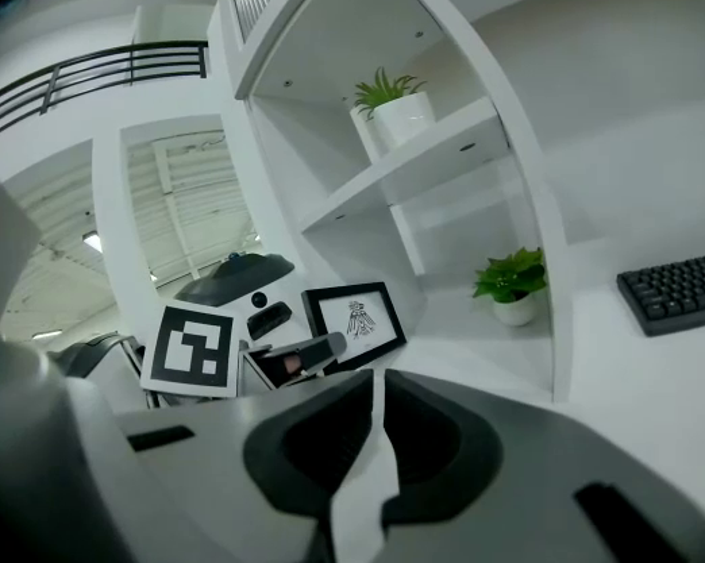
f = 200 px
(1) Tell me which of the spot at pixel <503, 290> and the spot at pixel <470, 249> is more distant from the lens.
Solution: the spot at pixel <470, 249>
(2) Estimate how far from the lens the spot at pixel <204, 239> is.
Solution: approx. 397.3cm
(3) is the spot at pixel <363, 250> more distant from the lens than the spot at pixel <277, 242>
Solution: no
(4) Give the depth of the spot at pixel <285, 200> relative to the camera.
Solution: approx. 27.7cm
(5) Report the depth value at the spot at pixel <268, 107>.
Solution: approx. 25.7cm
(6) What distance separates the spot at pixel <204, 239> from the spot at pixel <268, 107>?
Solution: approx. 488.7cm
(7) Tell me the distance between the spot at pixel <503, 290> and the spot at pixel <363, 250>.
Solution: approx. 22.8cm
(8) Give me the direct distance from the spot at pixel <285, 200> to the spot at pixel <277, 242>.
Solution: approx. 94.5cm
